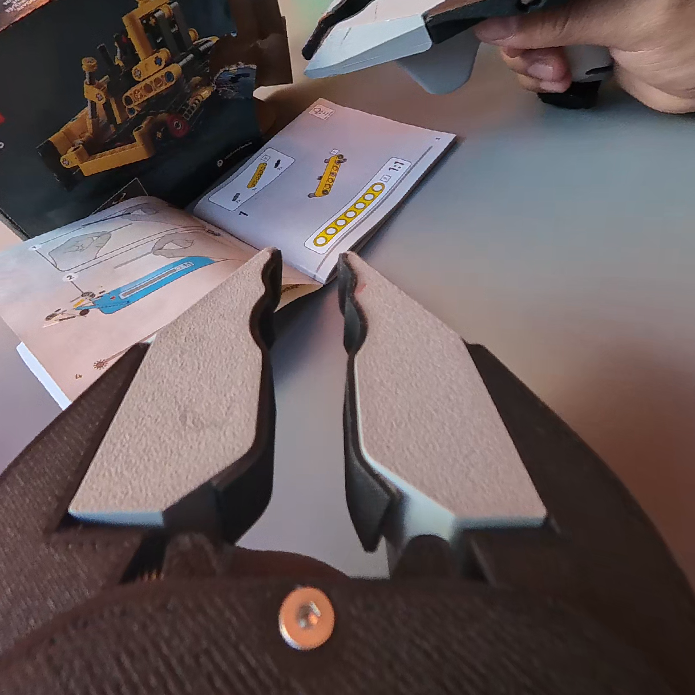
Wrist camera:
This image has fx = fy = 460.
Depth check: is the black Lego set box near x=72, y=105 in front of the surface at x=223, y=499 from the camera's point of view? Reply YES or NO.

NO.

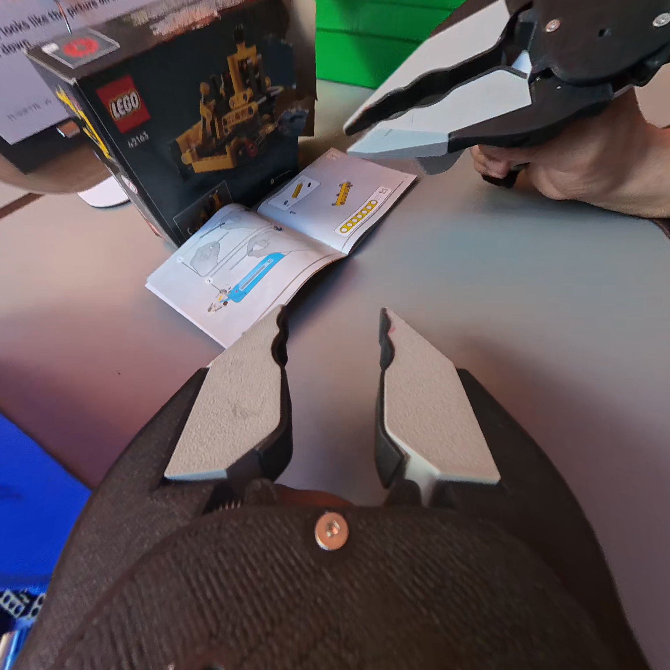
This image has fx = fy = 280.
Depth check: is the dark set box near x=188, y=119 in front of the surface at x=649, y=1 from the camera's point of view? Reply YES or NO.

NO.

